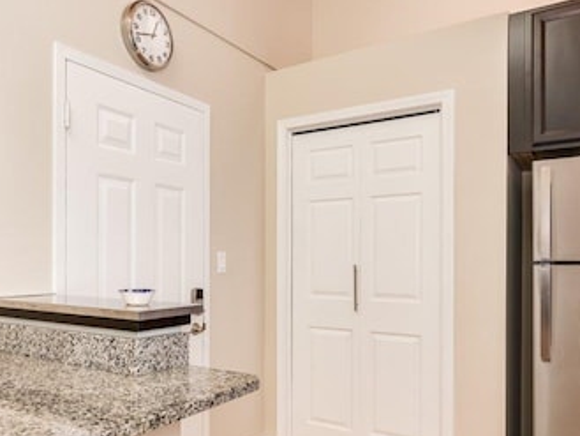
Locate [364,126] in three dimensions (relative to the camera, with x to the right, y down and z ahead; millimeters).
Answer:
(417, -532, 3263)

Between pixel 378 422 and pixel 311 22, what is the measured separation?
294cm

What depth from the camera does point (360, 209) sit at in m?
3.24

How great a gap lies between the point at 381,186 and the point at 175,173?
1.21 m

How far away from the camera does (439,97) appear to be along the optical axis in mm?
2975

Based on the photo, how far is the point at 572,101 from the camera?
106 inches

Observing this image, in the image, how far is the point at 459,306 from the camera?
286 centimetres

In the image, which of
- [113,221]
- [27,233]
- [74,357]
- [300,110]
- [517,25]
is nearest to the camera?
[74,357]

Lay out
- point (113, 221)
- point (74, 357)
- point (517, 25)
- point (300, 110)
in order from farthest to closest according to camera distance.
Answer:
point (300, 110), point (517, 25), point (113, 221), point (74, 357)

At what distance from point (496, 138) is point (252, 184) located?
4.56ft

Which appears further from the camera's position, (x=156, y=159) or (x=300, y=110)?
(x=300, y=110)

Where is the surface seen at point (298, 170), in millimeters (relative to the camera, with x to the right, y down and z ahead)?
(38, -297, 3468)

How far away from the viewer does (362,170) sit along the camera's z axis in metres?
3.25

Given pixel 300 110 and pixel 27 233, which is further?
pixel 300 110

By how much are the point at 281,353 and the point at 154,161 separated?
1.53 meters

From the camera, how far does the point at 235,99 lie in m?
3.26

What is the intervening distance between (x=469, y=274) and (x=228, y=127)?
61.8 inches

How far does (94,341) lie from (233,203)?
1.77 meters

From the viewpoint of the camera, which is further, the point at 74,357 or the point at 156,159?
the point at 156,159

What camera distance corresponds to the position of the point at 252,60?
11.3 feet

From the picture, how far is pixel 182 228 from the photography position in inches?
108

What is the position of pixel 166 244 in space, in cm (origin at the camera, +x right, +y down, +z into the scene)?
(-63, 14, 262)

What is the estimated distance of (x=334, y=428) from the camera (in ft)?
10.6
